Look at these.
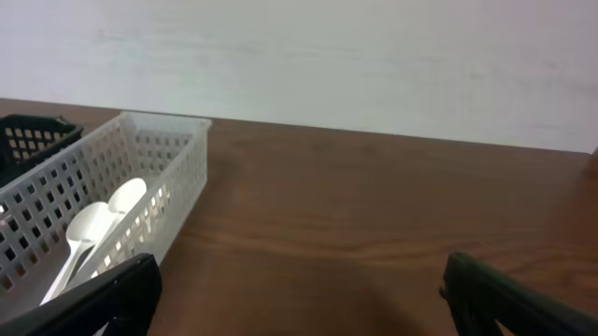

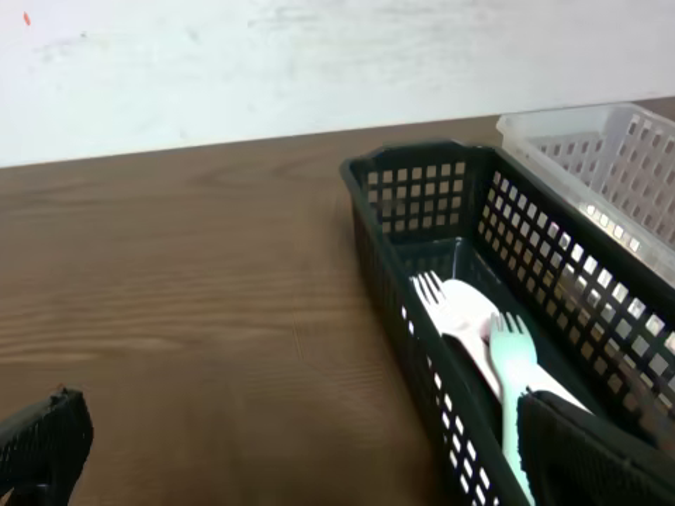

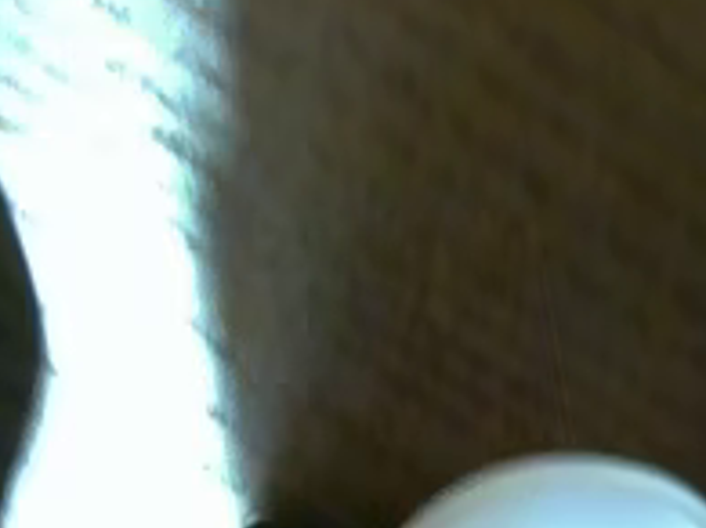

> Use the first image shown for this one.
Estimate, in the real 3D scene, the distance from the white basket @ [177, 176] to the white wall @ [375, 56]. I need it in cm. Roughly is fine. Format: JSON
{"answer_cm": 41}
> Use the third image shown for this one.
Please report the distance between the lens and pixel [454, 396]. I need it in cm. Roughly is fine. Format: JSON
{"answer_cm": 9}
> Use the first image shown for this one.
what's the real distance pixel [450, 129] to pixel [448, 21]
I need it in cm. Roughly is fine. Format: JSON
{"answer_cm": 20}
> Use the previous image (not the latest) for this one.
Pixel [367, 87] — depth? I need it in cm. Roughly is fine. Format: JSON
{"answer_cm": 59}
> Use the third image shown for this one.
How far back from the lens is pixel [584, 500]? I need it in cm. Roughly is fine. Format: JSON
{"answer_cm": 9}
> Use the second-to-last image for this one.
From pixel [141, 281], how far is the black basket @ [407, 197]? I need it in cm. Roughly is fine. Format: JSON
{"answer_cm": 23}
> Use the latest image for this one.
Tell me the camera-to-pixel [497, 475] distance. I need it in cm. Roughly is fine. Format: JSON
{"answer_cm": 9}
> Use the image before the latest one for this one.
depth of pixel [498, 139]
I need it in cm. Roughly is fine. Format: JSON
{"answer_cm": 58}
